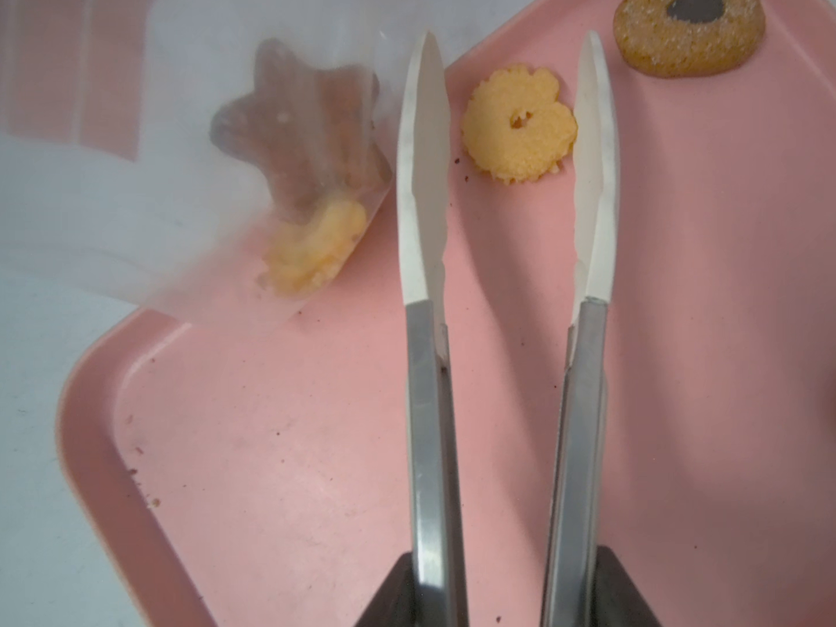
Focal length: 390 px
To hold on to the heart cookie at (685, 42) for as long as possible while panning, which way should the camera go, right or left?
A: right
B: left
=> A
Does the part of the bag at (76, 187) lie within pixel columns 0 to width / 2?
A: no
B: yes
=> B
